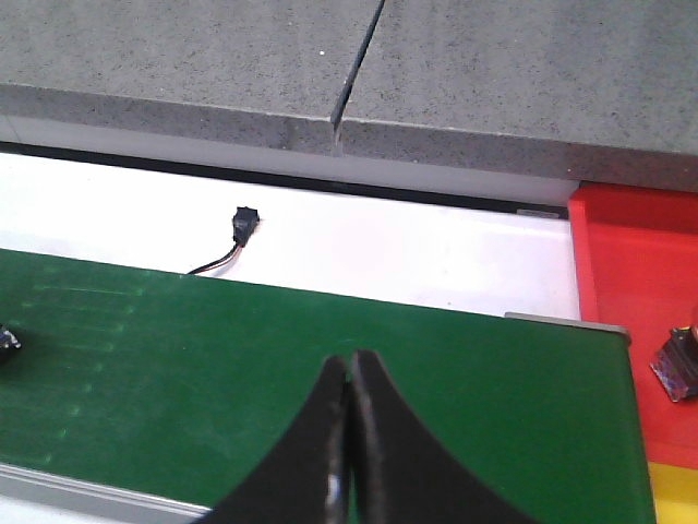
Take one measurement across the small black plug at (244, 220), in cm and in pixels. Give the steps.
Real size ~ 3.7 cm
Edge pixels: (234, 242), (251, 208)
Size in pixels = sqrt((251 - 234)**2 + (242 - 208)**2) = 38 px
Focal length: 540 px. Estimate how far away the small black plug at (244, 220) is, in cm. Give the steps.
Depth = focal length * real size / size in pixels = 540 * 3.7 / 38 = 52.6 cm
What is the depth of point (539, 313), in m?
0.440
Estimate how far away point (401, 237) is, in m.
0.501
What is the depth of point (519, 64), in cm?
52.2
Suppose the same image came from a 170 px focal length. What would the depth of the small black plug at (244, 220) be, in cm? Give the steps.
Depth = focal length * real size / size in pixels = 170 * 3.7 / 38 = 16.6 cm
